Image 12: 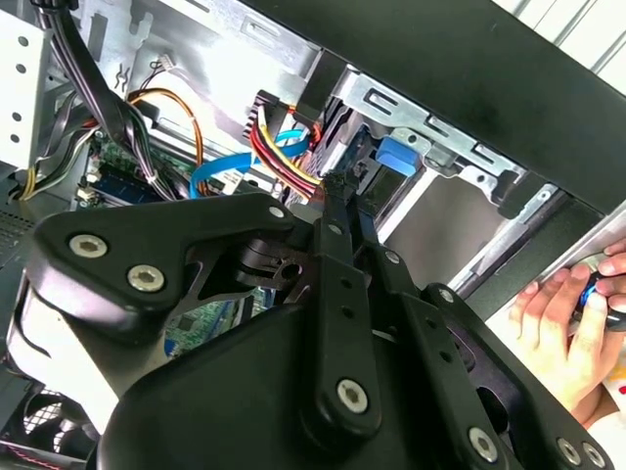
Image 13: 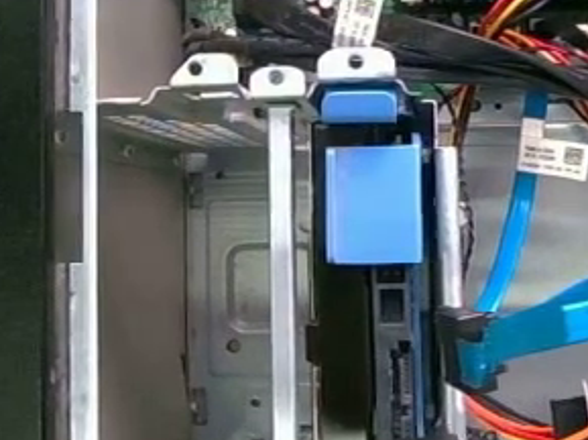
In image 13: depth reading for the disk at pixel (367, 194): 17.9 cm
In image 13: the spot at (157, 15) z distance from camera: 29.0 cm
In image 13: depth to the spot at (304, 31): 25.6 cm
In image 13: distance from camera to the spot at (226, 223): 33.9 cm
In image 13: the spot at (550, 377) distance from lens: 32.6 cm
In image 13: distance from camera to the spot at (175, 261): 32.3 cm
